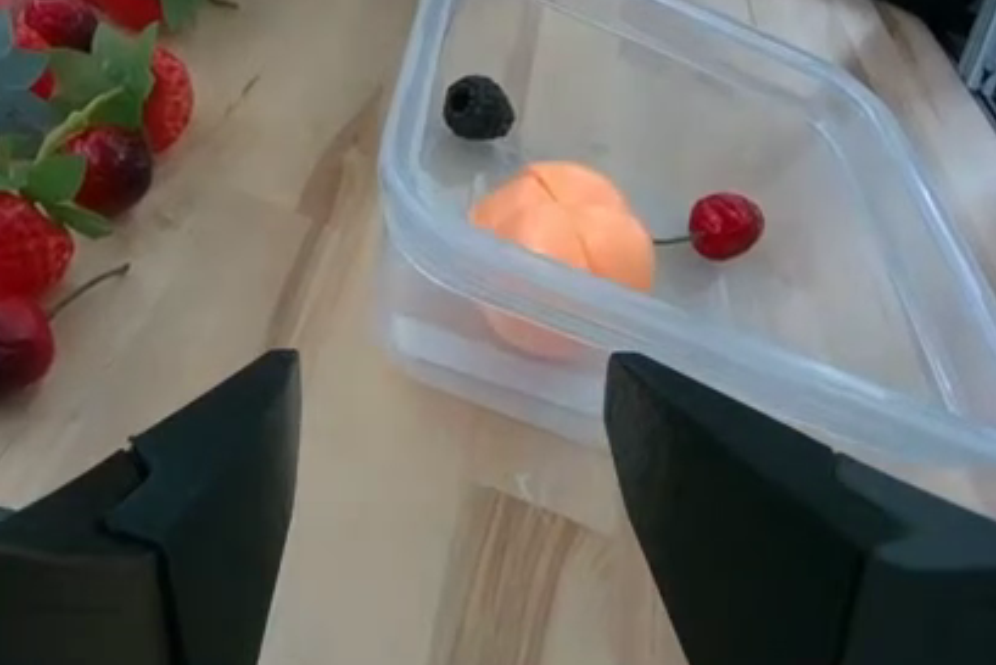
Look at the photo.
Were this image turned on its side counterclockwise, would the pale orange round fruit at pixel column 566, row 220 be shown below or above the red cherry at pixel column 724, row 225?
A. above
B. below
=> B
After rotating the photo 90 degrees counterclockwise, is the red cherry at pixel column 724, row 225 higher or lower than the pale orange round fruit at pixel column 566, row 220?
A. lower
B. higher
=> B
In image coordinates where y increases downward, which object has the bigger y value: the dark berry or the pale orange round fruit at pixel column 566, row 220?
A. the dark berry
B. the pale orange round fruit
=> B
